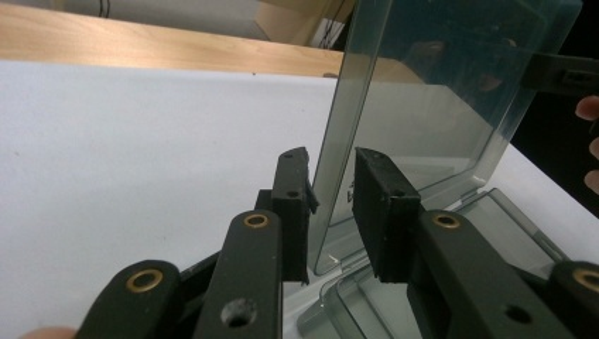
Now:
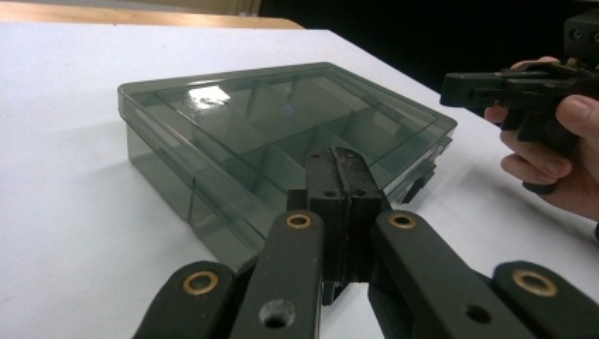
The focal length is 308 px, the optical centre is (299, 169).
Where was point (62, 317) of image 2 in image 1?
out of view
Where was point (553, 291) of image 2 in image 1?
on the gripper
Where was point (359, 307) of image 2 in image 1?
out of view
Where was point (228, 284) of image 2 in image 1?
on the gripper
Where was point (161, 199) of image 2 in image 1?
out of view
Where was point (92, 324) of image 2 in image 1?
out of view
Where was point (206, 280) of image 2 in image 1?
on the gripper
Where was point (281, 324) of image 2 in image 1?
on the gripper
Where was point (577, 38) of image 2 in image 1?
out of view
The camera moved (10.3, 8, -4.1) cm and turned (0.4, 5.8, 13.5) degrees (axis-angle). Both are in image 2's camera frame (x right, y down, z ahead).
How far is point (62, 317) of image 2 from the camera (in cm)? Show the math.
In image 1: out of view, so can't triangulate
Estimated depth ≈ 11.4 cm
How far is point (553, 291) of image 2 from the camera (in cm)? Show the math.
In image 1: it moves with the camera, so can't triangulate
Estimated depth ≈ 5.3 cm
